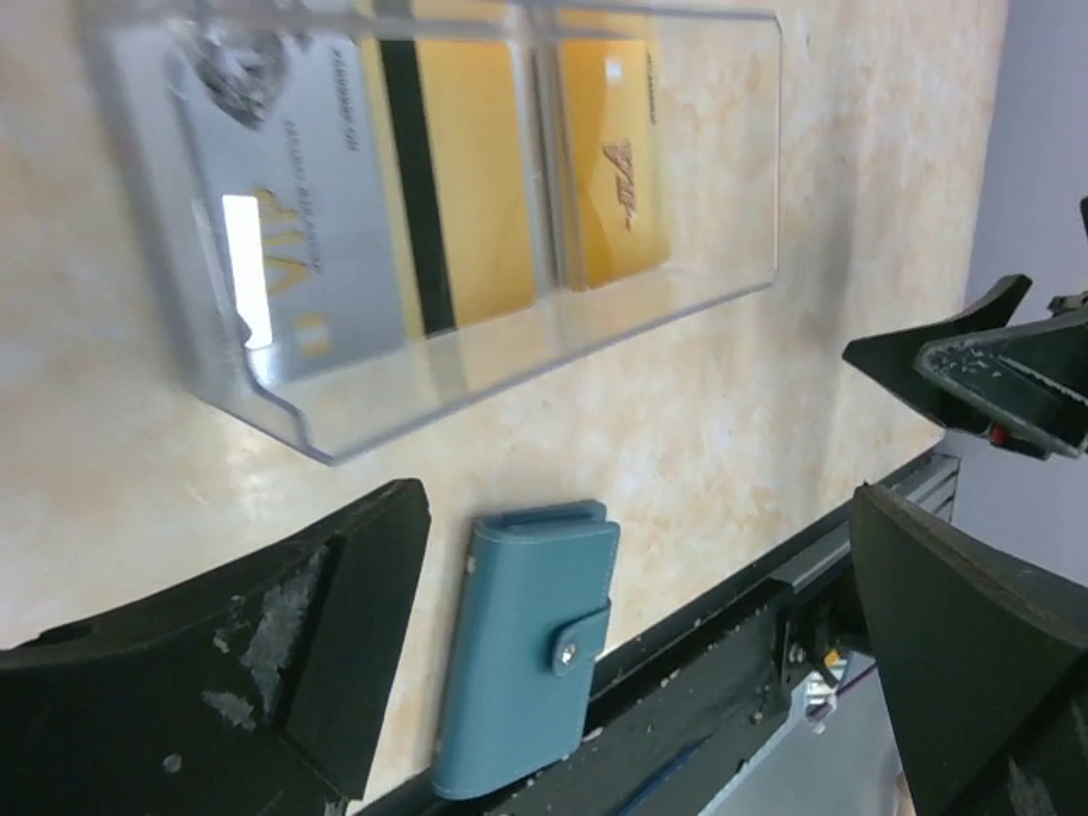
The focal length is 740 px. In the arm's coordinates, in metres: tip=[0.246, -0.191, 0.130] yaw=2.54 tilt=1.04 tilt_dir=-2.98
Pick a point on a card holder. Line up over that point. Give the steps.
Card holder: at (532, 621)
Where the gripper would land: (331, 415)
Error right in the image ≈ 0.066 m
Error up in the image ≈ -0.092 m
Image right, in the arm's axes = (cos(yaw), sin(yaw)) = (cos(2.54), sin(2.54)) = (-0.824, 0.566)
Image up, in the arm's axes = (-sin(yaw), cos(yaw)) = (-0.566, -0.824)
Move = error right · image right + error up · image up = 0.066 · (-0.824, 0.566) + (-0.092) · (-0.566, -0.824) = (-0.002, 0.113) m
New position = tip + move = (0.246, -0.191) + (-0.002, 0.113) = (0.244, -0.078) m
Length of the move = √((-0.002)² + 0.113²) = 0.113 m
Already lined up (within 0.02 m)? 0.113 ≥ 0.02, so no
